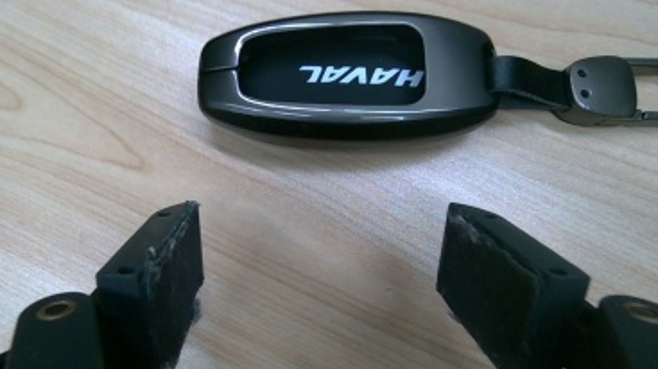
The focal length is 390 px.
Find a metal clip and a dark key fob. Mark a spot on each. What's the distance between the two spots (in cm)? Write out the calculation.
Metal clip: pixel (599, 76), depth ≈ 11.7 cm
Dark key fob: pixel (355, 76), depth ≈ 11.4 cm
Offset across the image ≈ 7.4 cm
Depth offset = 11.7 - 11.4 = 0.3 cm
Straight-line distance = sqrt(offset across the image^2 + depth offset^2) = sqrt(7.4^2 + 0.3^2) = 7.4 cm
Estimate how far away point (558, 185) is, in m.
0.122
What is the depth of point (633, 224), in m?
0.119
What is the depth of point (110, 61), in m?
0.131
